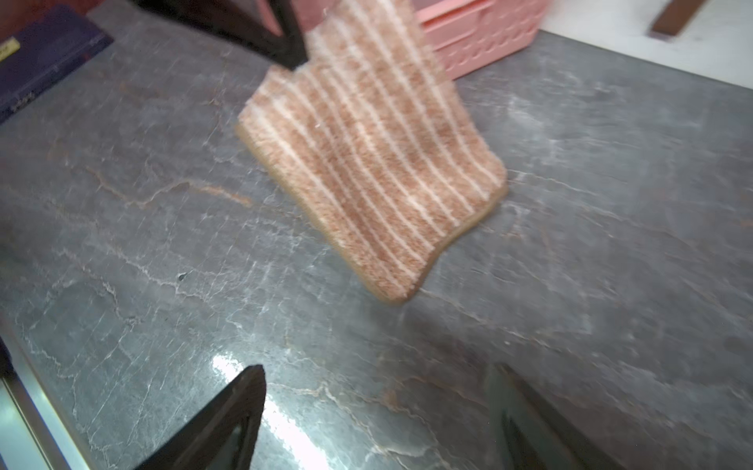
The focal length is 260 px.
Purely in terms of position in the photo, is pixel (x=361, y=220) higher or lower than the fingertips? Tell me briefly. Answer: Pixel (x=361, y=220) is higher in the photo.
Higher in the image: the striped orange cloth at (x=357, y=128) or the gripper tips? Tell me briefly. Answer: In the image, the striped orange cloth at (x=357, y=128) appears higher than the gripper tips.
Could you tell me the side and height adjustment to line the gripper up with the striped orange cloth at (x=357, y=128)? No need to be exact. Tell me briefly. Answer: Just 0.01m to the left and 0.07m up.
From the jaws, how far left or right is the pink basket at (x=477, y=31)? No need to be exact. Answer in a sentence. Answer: It's 0.09m to the right.
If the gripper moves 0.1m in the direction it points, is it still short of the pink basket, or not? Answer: Yes
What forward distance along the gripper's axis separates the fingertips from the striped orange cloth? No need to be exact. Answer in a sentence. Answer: The striped orange cloth is 0.13m ahead.
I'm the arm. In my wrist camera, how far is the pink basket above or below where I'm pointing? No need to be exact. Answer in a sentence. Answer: Jog 0.13m up.
